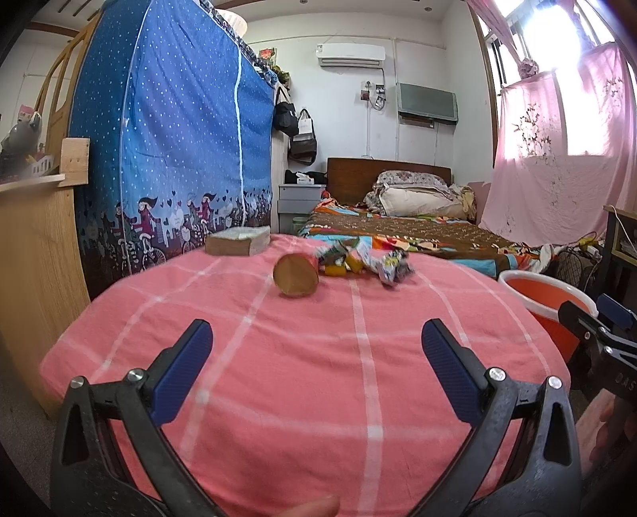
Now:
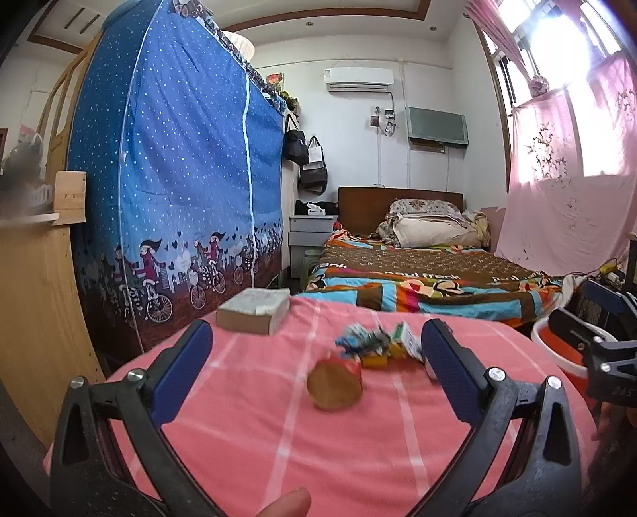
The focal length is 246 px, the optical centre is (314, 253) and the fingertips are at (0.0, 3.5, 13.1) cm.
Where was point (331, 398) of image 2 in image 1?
[292, 285]
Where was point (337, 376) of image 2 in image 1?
[298, 267]
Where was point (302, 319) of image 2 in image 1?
[279, 248]
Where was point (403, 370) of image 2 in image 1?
[359, 278]
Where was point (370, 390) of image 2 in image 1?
[327, 287]
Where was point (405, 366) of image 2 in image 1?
[361, 276]
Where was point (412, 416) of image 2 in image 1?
[362, 304]
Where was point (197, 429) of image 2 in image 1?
[181, 304]
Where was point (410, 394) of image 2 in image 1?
[362, 290]
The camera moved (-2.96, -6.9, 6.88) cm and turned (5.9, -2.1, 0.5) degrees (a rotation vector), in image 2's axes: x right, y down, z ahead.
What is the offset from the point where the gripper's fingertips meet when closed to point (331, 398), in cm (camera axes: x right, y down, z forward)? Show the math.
In image 1: (292, 285)
Lens distortion: too large to triangulate
Depth by eye ~ 19.7 cm
Right of the camera ~ 1.6 cm
Down from the camera ~ 13.3 cm
Offset = (right, down, depth) - fingertips = (1.6, 13.3, 19.7) - (0.0, 3.5, 13.1) = (1.6, 9.8, 6.6) cm
Is that point where the fingertips would close? no
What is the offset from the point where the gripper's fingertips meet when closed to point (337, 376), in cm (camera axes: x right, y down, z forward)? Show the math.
In image 1: (298, 267)
Lens distortion: too large to triangulate
Depth by eye ~ 19.8 cm
Right of the camera ~ 2.1 cm
Down from the camera ~ 10.9 cm
Offset = (right, down, depth) - fingertips = (2.1, 10.9, 19.8) - (0.0, 3.5, 13.1) = (2.1, 7.4, 6.7) cm
Is that point where the fingertips would close? no
